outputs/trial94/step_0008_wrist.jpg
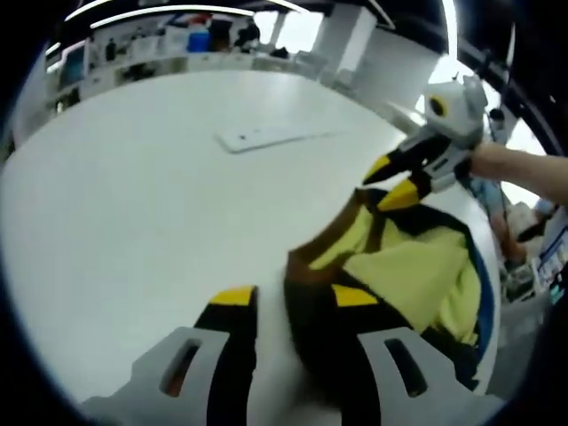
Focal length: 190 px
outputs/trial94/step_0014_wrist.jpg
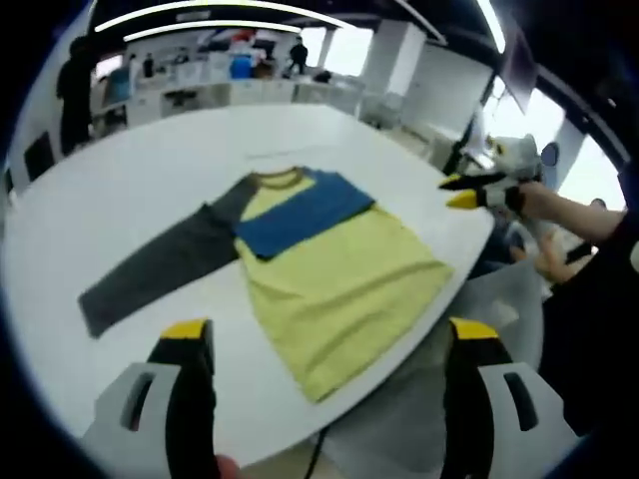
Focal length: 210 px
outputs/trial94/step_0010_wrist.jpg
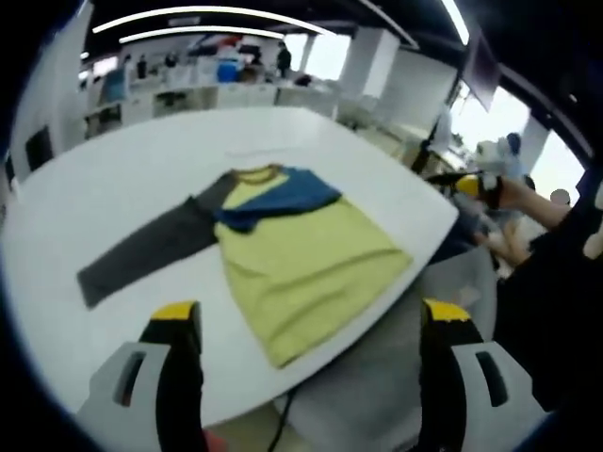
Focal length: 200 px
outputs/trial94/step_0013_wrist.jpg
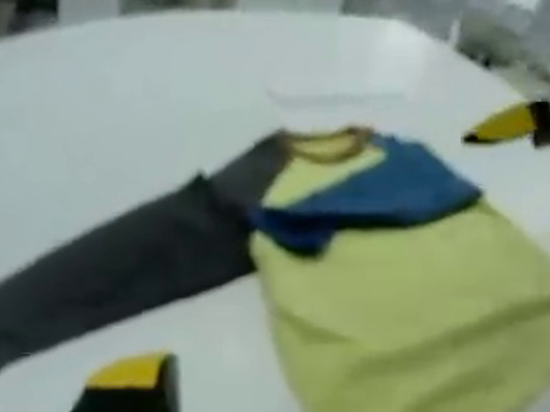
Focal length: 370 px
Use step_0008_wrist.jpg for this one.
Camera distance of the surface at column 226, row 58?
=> That's 145 cm.
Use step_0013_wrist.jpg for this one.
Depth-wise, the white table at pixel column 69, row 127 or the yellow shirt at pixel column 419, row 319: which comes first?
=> The yellow shirt is in front.
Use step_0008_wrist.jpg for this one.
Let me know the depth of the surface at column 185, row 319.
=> Its depth is about 9 cm.
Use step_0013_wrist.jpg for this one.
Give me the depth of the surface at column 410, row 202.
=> I'd estimate 44 cm.
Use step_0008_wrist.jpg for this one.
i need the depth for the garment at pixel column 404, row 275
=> The garment at pixel column 404, row 275 sits about 11 cm away.
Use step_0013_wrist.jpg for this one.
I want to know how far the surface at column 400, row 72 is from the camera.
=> Roughly 80 cm.
